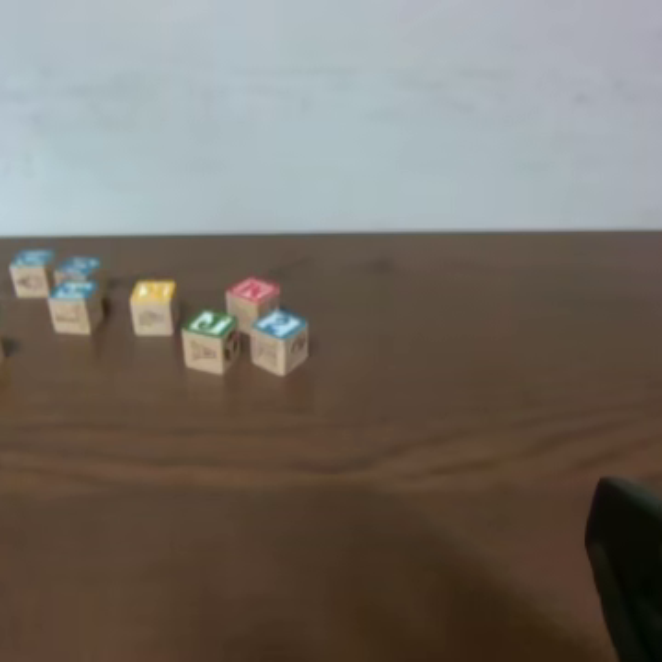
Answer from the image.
Which way is the yellow-faced cube @ (155, 293) from the fingertips, left or right, and how far? A rough figure will do. Don't use digits.
left: nine centimetres
By how much should the gripper move forward to bring its tips level with the yellow-faced cube @ (155, 293)? A rough figure will do. Don't use digits.
thirty-five centimetres
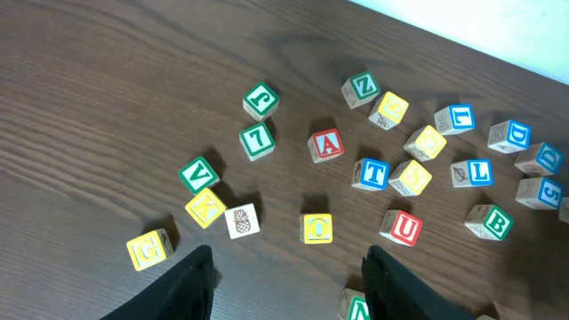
Which way is the pineapple-picture cube @ (240, 216) from the fingertips, left or right, and how far? A rough figure will do. Don't use digits.
left: five centimetres
By how much should the gripper move forward to bring its tips level with the yellow cube @ (423, 146)? A rough figure will do. Don't use digits.
twenty-four centimetres
